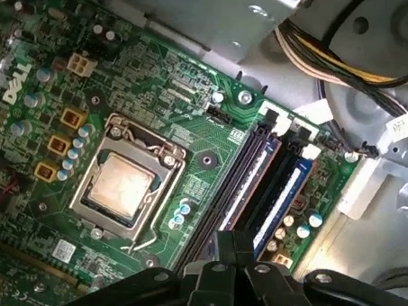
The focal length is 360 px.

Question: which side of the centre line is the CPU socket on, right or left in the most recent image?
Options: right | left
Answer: left

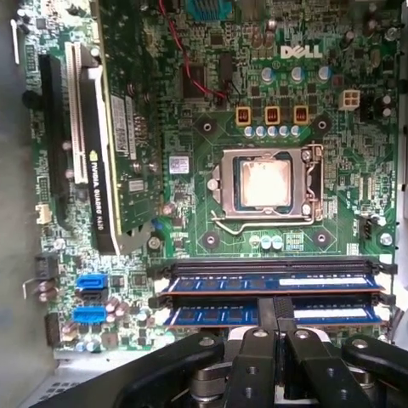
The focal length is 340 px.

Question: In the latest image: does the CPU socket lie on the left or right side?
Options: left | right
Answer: right

